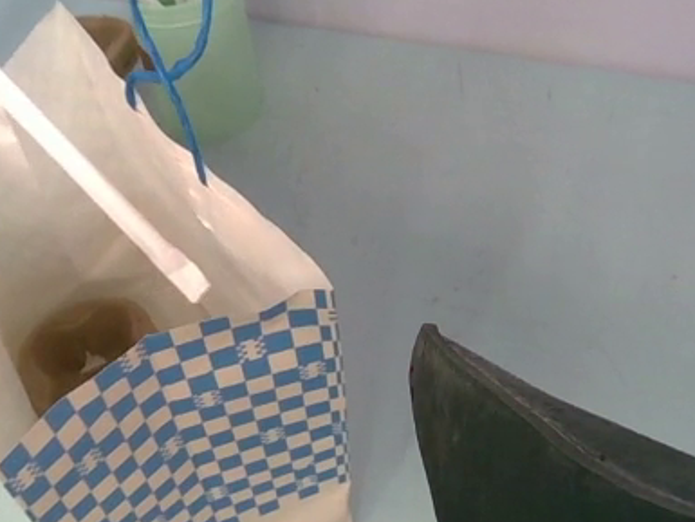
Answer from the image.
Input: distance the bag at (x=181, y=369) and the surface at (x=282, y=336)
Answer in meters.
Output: Around 0.043 meters.
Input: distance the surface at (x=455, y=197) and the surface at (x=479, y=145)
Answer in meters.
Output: Around 0.068 meters.
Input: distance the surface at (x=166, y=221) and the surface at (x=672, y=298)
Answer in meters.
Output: Around 0.399 meters.
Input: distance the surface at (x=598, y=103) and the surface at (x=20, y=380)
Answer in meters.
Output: Around 0.565 meters.
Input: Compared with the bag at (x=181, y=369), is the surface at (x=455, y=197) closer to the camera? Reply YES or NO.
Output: NO.
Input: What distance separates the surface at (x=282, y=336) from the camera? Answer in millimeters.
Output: Around 318 millimeters.
